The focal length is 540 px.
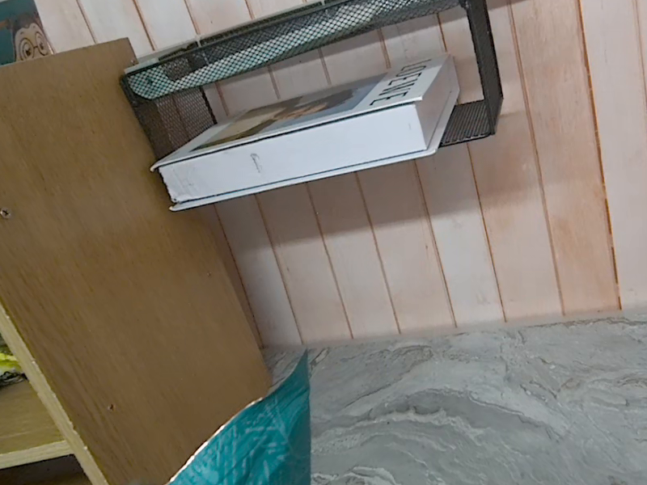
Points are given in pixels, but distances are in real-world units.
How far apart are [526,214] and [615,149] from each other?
115 mm

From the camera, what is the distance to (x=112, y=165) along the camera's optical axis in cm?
48.6

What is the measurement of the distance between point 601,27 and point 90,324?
0.50 metres

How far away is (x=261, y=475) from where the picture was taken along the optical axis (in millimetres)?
201

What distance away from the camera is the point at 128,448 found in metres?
0.44

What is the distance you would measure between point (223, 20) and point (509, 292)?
1.436 feet

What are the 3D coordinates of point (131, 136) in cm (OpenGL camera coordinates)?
(-16.6, 9.1, -52.0)

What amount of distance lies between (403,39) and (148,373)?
0.38 metres

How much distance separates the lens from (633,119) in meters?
0.50

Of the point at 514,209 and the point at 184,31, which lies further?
the point at 184,31

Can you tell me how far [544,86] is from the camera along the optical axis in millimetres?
519

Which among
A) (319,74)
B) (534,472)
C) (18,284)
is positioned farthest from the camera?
(319,74)

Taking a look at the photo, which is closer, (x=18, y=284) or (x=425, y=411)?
(x=18, y=284)

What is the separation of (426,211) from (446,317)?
0.443 ft

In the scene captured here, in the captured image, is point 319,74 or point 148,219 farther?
point 319,74

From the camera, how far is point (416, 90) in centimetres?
43.6

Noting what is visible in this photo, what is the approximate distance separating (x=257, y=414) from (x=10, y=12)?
360 mm

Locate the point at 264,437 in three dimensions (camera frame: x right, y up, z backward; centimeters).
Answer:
(-1.9, -6.4, -20.4)

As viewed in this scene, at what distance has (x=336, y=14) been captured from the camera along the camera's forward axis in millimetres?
429

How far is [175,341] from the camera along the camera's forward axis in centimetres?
52.4

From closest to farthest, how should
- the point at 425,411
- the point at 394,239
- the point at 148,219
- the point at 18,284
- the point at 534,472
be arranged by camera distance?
the point at 18,284 < the point at 534,472 < the point at 148,219 < the point at 425,411 < the point at 394,239

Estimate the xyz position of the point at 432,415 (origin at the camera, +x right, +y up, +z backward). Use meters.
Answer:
(0.113, -0.161, -0.547)

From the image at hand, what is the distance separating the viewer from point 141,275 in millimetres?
496
